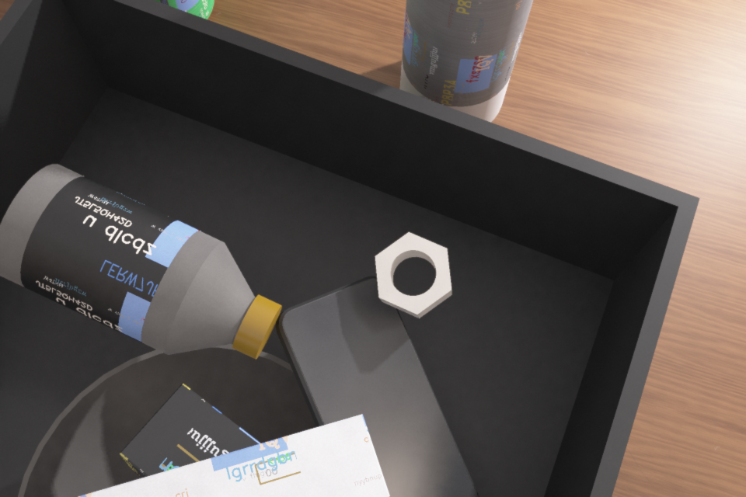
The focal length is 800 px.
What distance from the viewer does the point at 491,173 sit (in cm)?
47.1

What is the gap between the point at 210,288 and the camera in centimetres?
38.5

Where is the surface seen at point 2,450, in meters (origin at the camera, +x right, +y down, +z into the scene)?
(-0.224, 0.122, 0.487)

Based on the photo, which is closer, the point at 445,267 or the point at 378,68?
the point at 445,267

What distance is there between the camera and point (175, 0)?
22.08 inches

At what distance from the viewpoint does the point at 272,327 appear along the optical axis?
41.5 centimetres

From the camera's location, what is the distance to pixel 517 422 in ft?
1.628

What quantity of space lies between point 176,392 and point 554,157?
9.12 inches

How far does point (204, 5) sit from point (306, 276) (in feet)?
0.727

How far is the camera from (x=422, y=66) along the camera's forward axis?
20.20 inches

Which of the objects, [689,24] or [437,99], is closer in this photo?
[437,99]

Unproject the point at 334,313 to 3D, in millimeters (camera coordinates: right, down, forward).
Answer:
(-21, 35, 429)

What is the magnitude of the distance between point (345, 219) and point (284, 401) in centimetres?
13.7

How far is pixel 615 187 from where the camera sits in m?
0.431

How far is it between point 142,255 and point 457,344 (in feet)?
0.720

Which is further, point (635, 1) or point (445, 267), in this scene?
point (635, 1)

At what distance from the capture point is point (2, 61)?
1.519 feet
